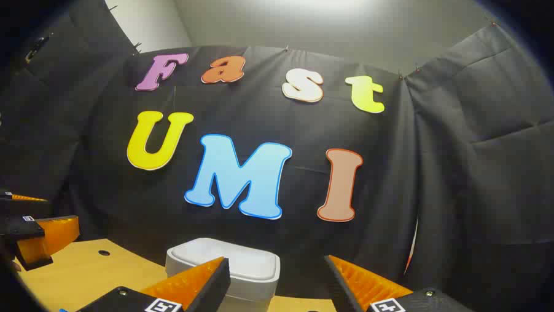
is the camera less than 22 cm away from the spot at pixel 132,237
Answer yes or no.
no

Tell me the distance between the spot at pixel 156,212 and the spot at pixel 140,218. Measure in cm. Reply in plain English.
~9.1 cm

At what distance from the camera does the spot at pixel 421,114 appear? Measure in cm. Reply in plain English.
Somewhere near 51.3 cm.

Work out how far the spot at pixel 156,212 is from the camera's viewpoint. Measure in cm. Reply in plain English.
It's about 50.3 cm away.

Report the depth value at the spot at pixel 276,121. Measure in cm. Reply in plain English.
Depth: 51.8 cm.

Distance of the spot at pixel 140,218 from the lens? Measure in cm. Reply in plain English.
Its depth is about 50.9 cm.

Measure how far the spot at pixel 132,237 and the spot at pixel 418,69 are from each other. Measure in cm. Reply in plain English.
approx 130.6 cm

